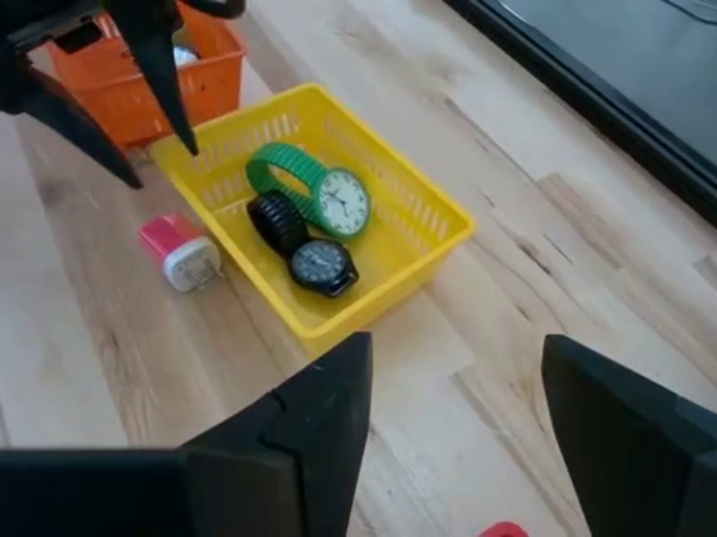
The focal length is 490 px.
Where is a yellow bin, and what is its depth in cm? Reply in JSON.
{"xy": [420, 223], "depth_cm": 29.3}
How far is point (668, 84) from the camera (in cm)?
212.7
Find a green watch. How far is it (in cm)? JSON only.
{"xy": [333, 208], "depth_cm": 29.6}
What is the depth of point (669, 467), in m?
0.062
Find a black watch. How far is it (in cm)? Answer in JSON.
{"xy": [324, 273], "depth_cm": 27.8}
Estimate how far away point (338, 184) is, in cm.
29.7
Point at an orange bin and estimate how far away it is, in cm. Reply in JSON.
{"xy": [88, 64], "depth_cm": 38.3}
